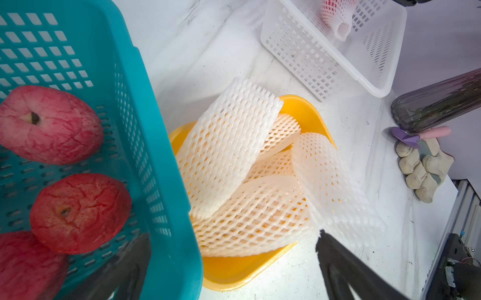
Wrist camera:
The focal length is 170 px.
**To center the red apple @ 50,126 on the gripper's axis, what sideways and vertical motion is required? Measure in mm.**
159 mm to the left, 38 mm up.

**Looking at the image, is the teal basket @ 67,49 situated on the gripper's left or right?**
Left.

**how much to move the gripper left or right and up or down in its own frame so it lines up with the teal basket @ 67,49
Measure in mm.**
167 mm to the left, 94 mm up.

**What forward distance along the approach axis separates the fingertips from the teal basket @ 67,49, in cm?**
12.8 cm.

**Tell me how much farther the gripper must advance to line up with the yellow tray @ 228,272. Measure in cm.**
3.7 cm.

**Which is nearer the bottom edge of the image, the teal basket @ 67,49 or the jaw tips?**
The jaw tips.

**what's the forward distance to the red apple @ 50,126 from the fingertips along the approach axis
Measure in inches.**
2.9 in.

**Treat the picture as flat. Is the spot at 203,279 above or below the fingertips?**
Below.

